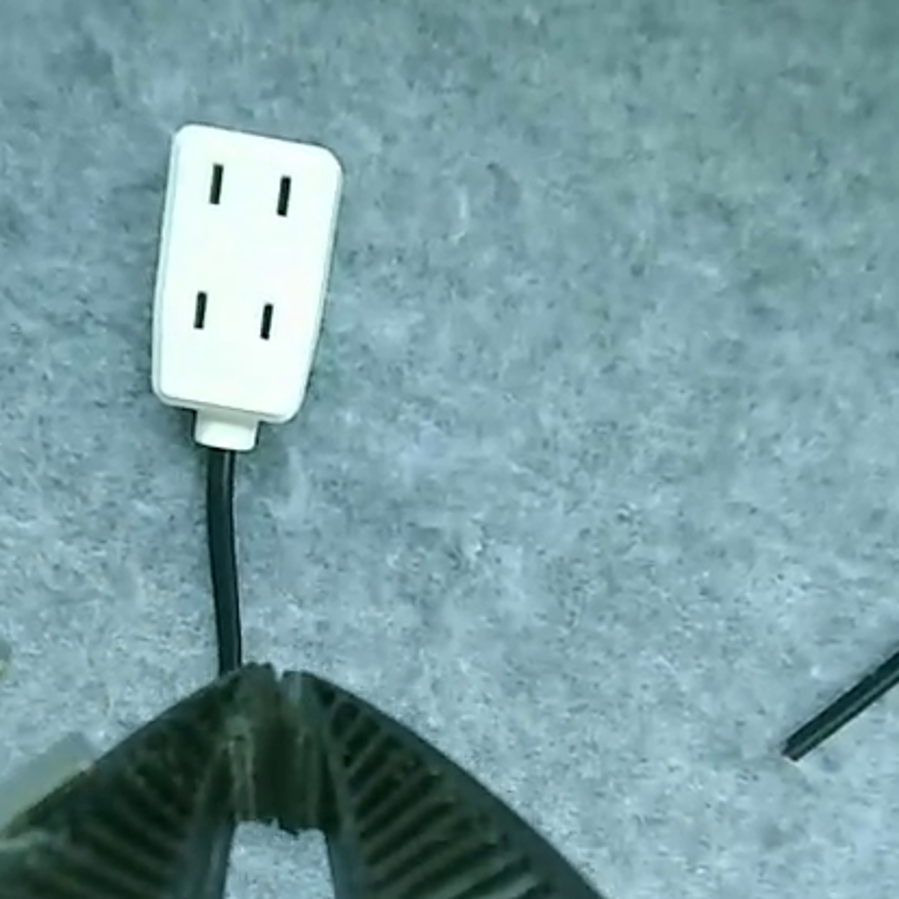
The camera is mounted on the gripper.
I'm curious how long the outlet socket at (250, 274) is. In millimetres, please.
~58 millimetres

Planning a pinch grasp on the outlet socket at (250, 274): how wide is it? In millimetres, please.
~31 millimetres

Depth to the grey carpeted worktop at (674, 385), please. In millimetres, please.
~198 millimetres

